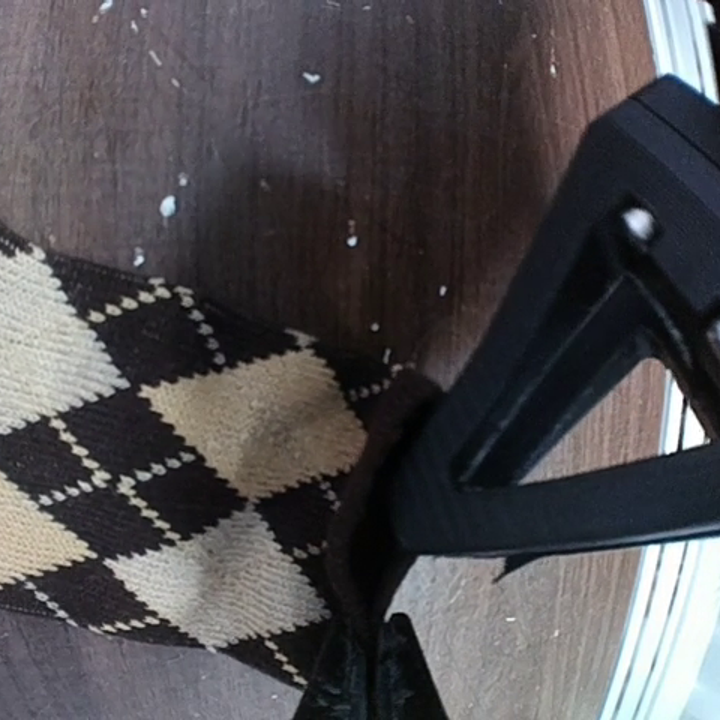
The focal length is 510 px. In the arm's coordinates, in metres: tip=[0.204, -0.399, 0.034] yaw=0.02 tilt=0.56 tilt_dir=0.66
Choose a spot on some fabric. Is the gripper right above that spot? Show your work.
Fabric: pixel (110, 456)
Where the gripper would land: (334, 595)
Gap right in the image ~ -0.046 m
Gap up in the image ~ 0.038 m
Image right, in the arm's axes = (cos(yaw), sin(yaw)) = (cos(0.02), sin(0.02)) = (1.000, 0.020)
Image up, in the arm's axes = (-sin(yaw), cos(yaw)) = (-0.020, 1.000)
Move = gap right * image right + gap up * image up = -0.046 * (1.000, 0.020) + 0.038 * (-0.020, 1.000) = (-0.047, 0.037) m
New position = tip + move = (0.204, -0.399) + (-0.047, 0.037) = (0.157, -0.362) m
Length of the move = sqrt((-0.047)**2 + 0.037**2) = 0.060 m
Lined up (within 0.02 m)? 0.060 >= 0.02, so no
